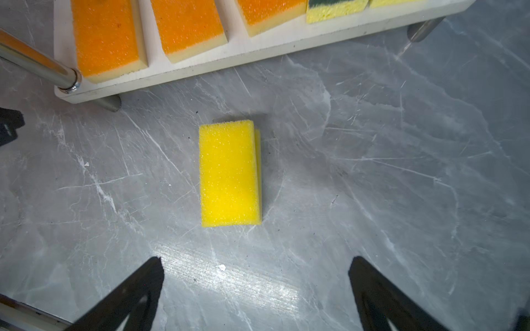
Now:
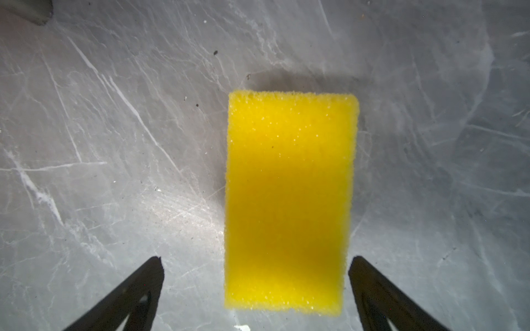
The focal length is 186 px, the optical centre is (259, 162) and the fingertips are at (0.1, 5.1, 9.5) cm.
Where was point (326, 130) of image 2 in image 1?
[240, 135]
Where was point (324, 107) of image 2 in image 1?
[238, 125]
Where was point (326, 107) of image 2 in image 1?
[238, 126]
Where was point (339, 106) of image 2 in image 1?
[244, 124]
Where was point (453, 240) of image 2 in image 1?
[335, 190]
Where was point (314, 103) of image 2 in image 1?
[233, 125]
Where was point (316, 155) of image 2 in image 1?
[238, 147]
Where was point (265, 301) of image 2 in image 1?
[222, 221]
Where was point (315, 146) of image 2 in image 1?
[237, 143]
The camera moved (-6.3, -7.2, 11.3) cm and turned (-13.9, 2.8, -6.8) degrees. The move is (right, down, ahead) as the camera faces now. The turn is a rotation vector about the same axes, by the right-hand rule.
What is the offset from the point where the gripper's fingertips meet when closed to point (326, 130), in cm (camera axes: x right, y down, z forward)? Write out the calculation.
In image 1: (240, 135)
Lens distortion: small
Corrected for the turn = (240, 135) rotated by (13.9, -2.8, 6.8) degrees = (235, 83)
Disparity in x = 235 − 326 = -91 px
Pixels from centre = 235 − 259 = -24 px
Depth = (focal length × move right − pixels from centre × move ahead) / disparity = (186 × (-6.3) − (-24) × 11.3) / (-91) = (-1171.8 − (-271.2)) / (-91) = -900.6 / (-91) = 9.9 cm
Right of the camera = (x − centre x) × depth / focal length = (326 − 259) × 9.9 / 186 = 3.6 cm
Down from the camera = (y − centre y) × depth / focal length = (130 − 162) × 9.9 / 186 = -1.7 cm
From the fingertips = (right, down, depth) − fingertips = (3.6, -1.7, 9.9) − (0.1, 5.1, 9.5) = (3.5, -6.8, 0.4) cm
Would closing now pinch that exact spot? no
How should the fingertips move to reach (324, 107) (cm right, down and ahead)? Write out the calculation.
In image 1: (238, 125)
Lens distortion: small
Corrected for the turn = (238, 125) rotated by (13.9, -2.8, 6.8) degrees = (234, 71)
Disparity in x = 234 − 324 = -90 px
Pixels from centre = 234 − 259 = -25 px
Depth = (focal length × move right − pixels from centre × move ahead) / disparity = (186 × (-6.3) − (-25) × 11.3) / (-90) = (-1171.8 − (-282.5)) / (-90) = -889.3 / (-90) = 9.9 cm
Right of the camera ≈ 3.4 cm
Down from the camera ≈ -2.7 cm
From the fingertips = (right, down, depth) − fingertips = (3.4, -2.7, 9.9) − (0.1, 5.1, 9.5) = (3.3, -7.8, 0.4) cm
Would closing now pinch that exact spot? no
